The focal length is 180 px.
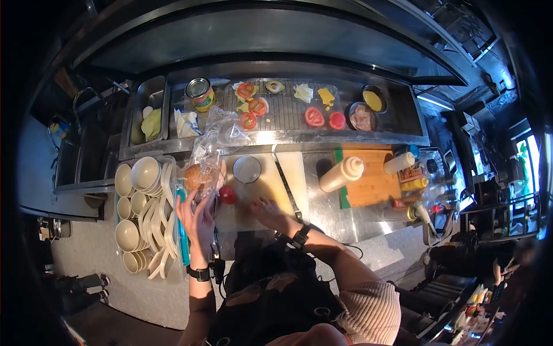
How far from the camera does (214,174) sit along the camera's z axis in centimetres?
51.8

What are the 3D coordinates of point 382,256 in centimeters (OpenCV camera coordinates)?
(93.7, 76.2, 134.9)

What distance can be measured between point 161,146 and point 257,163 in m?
0.358

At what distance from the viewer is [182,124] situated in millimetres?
562

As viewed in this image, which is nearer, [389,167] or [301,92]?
[301,92]

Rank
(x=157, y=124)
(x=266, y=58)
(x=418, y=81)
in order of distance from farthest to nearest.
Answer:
(x=418, y=81)
(x=266, y=58)
(x=157, y=124)

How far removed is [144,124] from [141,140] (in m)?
0.069

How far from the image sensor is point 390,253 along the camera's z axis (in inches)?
53.91

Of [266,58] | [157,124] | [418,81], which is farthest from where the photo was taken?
[418,81]

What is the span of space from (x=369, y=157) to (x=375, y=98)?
0.332 meters

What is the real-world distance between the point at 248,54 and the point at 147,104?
0.506m

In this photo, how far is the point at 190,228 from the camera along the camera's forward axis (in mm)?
334

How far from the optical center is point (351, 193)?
652 millimetres

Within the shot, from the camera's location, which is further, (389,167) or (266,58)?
(389,167)

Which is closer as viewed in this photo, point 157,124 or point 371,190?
point 157,124

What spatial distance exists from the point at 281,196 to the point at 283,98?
37.7cm

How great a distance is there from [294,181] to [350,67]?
602mm

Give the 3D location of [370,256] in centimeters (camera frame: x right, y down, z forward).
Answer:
(79.3, 73.6, 133.7)

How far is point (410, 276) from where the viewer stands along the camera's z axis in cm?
130.9

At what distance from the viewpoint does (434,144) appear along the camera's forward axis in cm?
84.2

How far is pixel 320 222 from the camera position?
0.628m

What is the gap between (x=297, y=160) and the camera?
66.5 cm

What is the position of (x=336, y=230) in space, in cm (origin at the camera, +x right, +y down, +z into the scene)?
(20.5, 20.8, 63.0)
